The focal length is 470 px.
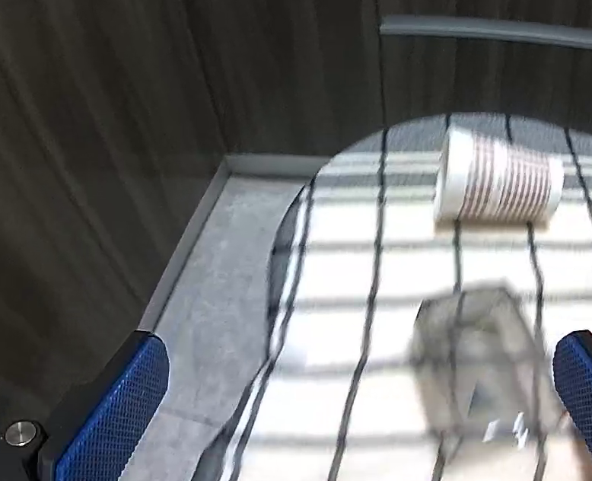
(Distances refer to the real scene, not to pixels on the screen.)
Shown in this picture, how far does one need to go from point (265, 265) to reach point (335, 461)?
75.4cm

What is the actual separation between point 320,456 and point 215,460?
66 millimetres

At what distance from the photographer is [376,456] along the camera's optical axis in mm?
256

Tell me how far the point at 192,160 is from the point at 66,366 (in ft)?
1.684

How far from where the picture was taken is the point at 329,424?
10.85 inches

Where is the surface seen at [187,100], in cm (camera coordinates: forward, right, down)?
(91.8, -23.0, -28.4)

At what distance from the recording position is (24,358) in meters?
0.560

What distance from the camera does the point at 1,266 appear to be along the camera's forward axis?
0.517 m

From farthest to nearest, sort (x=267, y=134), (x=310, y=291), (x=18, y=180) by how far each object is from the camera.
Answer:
(x=267, y=134) > (x=18, y=180) > (x=310, y=291)

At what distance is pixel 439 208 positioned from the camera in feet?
1.150

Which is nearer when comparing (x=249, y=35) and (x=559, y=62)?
(x=559, y=62)

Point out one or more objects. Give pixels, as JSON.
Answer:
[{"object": "clear squarish glass tumbler", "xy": [476, 364]}]

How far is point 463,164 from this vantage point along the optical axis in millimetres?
319

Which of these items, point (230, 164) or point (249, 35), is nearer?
point (249, 35)

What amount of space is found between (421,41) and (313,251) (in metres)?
0.580

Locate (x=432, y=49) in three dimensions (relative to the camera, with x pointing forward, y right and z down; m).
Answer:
(0.773, 0.243, -0.348)

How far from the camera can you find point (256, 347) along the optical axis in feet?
2.881

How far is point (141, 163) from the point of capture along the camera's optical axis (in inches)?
31.66
